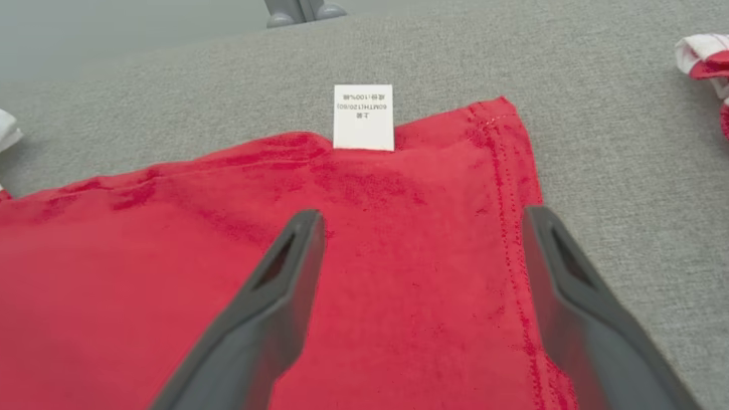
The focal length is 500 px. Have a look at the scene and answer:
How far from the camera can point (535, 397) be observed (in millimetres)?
147

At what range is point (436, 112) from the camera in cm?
24.2

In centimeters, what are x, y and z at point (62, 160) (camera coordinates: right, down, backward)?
(-16.9, -2.6, -28.7)

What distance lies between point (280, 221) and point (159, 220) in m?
0.059

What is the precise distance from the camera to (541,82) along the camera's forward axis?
242 millimetres

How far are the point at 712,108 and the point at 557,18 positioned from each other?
113 millimetres

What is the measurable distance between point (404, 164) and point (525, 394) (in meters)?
0.098

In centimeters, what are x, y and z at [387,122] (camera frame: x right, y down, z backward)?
(1.0, -3.6, -21.3)

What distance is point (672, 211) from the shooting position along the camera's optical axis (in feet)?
0.585

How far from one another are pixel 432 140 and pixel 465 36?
0.111 meters

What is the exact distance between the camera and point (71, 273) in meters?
0.213

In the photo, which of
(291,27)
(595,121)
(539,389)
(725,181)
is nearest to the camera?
(539,389)

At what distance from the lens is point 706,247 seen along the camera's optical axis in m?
0.166

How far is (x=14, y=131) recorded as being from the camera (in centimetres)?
30.0

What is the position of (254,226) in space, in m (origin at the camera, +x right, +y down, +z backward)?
(-0.044, 0.008, -0.206)

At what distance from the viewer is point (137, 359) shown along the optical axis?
0.182 meters

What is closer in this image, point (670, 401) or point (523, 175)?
point (670, 401)

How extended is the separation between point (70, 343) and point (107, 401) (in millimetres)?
32

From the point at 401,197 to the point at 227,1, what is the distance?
549 millimetres

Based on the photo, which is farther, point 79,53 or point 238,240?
point 79,53

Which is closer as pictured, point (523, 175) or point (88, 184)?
point (523, 175)

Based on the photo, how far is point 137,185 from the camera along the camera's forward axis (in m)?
0.238

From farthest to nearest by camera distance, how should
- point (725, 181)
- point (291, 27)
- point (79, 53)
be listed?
point (79, 53)
point (291, 27)
point (725, 181)
